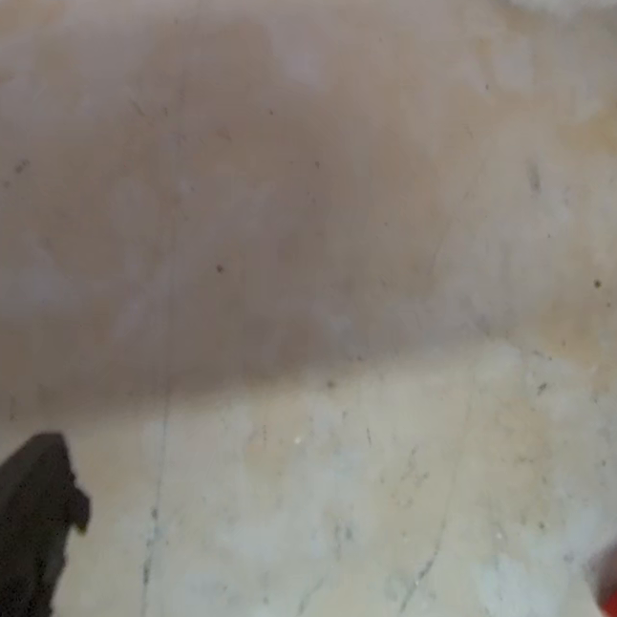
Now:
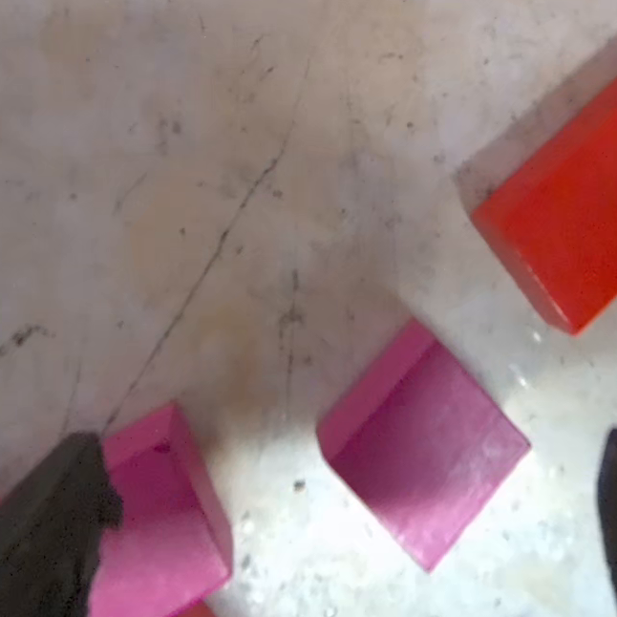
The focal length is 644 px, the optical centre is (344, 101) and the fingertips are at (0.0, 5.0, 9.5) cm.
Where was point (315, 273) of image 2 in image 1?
out of view
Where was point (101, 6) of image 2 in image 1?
[291, 423]
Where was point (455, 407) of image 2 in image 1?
out of view
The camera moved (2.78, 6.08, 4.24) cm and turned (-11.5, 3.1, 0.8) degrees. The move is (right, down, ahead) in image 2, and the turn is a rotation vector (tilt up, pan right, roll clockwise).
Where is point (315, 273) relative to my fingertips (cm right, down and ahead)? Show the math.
In image 1: out of view, so can't triangulate
Depth ≈ 13.5 cm
Right of the camera ≈ -0.6 cm
Down from the camera ≈ 3.4 cm
Offset = (right, down, depth) − fingertips = (-0.6, 3.4, 13.5) − (0.0, 5.0, 9.5) = (-0.6, -1.6, 4.0) cm
Between the fingers? no
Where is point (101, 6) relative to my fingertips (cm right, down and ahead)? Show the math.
In image 1: (291, 423)
Lens distortion: small, but non-square pixels can throw off triangulation
Depth ≈ 13.1 cm
Right of the camera = (x − centre x) × depth ÷ focal length = (101 − 344) × 13.1 ÷ 644 = -4.9 cm
Down from the camera = (y − centre y) × depth ÷ focal length = (6 − 101) × 13.1 ÷ 644 = -1.9 cm
Offset = (right, down, depth) − fingertips = (-4.9, -1.9, 13.1) − (0.0, 5.0, 9.5) = (-4.9, -6.9, 3.6) cm
Between the fingers? no
